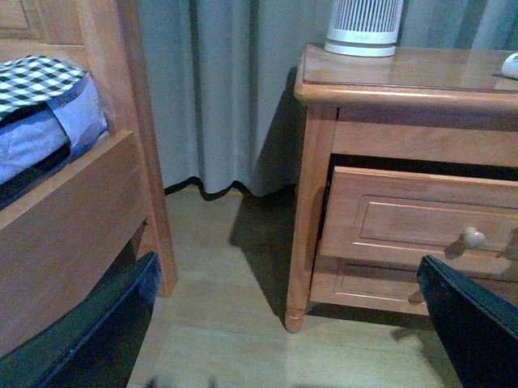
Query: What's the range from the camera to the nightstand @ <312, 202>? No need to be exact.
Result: Roughly 44 cm
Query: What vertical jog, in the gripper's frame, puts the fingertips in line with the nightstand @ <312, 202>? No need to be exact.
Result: 16 cm down
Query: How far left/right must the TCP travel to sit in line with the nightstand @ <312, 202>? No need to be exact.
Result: 6 cm right
